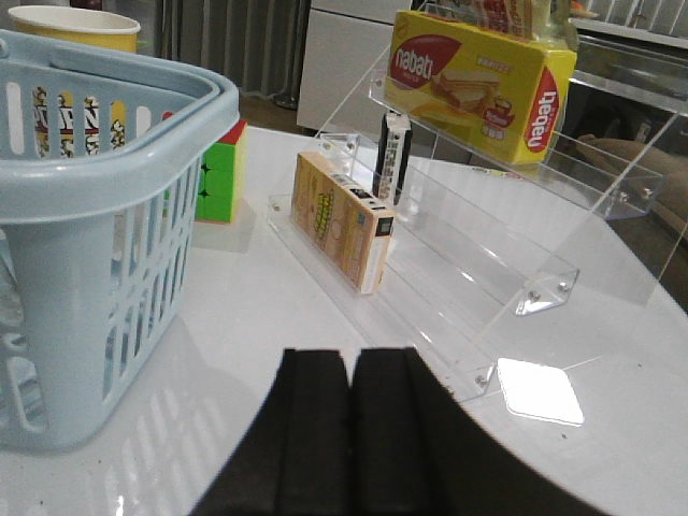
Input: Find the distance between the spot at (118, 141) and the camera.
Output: 39.4 centimetres
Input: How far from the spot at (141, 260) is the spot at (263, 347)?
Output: 14.5 centimetres
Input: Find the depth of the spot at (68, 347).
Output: 25.6 centimetres
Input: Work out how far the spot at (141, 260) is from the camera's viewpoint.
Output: 29.3 centimetres
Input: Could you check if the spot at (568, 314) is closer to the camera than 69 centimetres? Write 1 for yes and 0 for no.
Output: 1
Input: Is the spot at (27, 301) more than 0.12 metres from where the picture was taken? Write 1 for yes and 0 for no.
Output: 1
